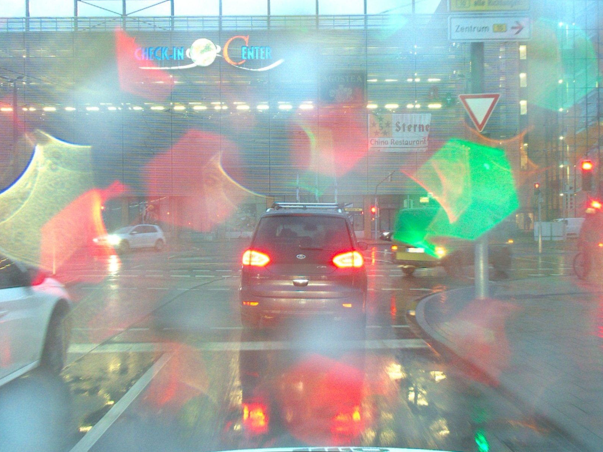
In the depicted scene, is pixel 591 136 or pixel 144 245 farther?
pixel 144 245

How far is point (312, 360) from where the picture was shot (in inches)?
308

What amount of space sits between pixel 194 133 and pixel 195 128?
0.65m

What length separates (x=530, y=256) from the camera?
476 inches

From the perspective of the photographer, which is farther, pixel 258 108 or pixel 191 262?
pixel 258 108

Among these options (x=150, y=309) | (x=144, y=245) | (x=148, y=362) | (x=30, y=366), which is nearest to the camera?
(x=30, y=366)

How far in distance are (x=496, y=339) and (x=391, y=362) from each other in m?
1.42

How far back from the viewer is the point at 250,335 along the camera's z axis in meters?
8.05

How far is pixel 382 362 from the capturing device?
760 cm

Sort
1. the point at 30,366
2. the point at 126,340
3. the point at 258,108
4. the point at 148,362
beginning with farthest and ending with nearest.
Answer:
the point at 258,108
the point at 126,340
the point at 148,362
the point at 30,366

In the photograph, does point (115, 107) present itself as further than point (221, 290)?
Yes

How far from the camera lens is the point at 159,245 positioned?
1350 inches

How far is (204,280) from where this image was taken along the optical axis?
8.09m

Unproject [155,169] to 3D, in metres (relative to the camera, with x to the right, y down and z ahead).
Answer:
(-15.99, -5.95, 67.06)

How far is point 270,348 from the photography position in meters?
7.73

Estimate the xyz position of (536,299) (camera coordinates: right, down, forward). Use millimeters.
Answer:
(4574, 1369, 11815)

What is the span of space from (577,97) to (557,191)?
1775 mm

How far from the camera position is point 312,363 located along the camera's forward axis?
309 inches

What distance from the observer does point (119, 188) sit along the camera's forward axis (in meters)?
67.4

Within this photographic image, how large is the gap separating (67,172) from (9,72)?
5981cm

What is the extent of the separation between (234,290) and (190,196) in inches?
2473

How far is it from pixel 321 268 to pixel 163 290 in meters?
6.78

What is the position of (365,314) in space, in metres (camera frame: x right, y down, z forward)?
(0.83, 1.09, 7.91)
